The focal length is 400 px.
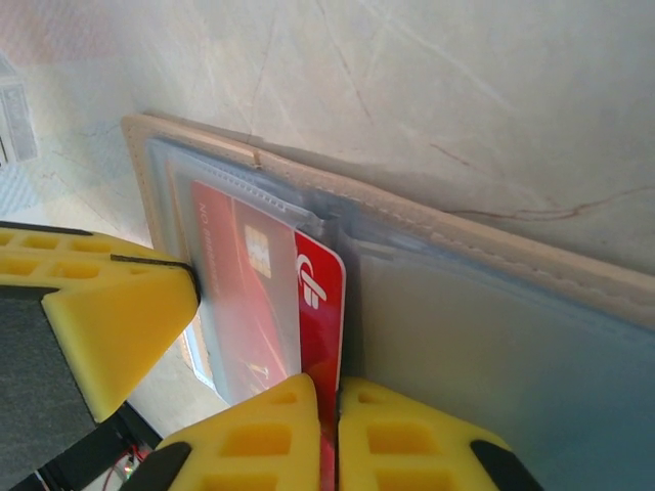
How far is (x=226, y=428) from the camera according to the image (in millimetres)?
67

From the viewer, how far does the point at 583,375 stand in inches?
2.40

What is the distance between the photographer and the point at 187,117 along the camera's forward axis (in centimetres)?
10.2

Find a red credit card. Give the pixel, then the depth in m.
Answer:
[322, 297], 0.077 m

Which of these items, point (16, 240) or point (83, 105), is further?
point (83, 105)

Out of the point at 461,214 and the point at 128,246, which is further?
the point at 128,246

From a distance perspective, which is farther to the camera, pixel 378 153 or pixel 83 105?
pixel 83 105

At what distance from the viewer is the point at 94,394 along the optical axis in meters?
0.093

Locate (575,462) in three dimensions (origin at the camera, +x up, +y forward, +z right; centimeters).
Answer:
(-3.7, 6.8, 4.3)

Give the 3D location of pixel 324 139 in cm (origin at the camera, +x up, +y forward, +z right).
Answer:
(2.0, 7.6, 0.0)

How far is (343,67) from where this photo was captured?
0.216 feet

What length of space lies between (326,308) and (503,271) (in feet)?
0.105

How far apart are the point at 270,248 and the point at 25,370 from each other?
2.31 inches

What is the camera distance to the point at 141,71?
0.350ft

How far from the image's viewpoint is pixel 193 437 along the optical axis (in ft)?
0.210

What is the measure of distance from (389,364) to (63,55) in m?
0.144

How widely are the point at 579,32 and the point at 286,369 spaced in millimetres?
90

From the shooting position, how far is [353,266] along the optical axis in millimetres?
81
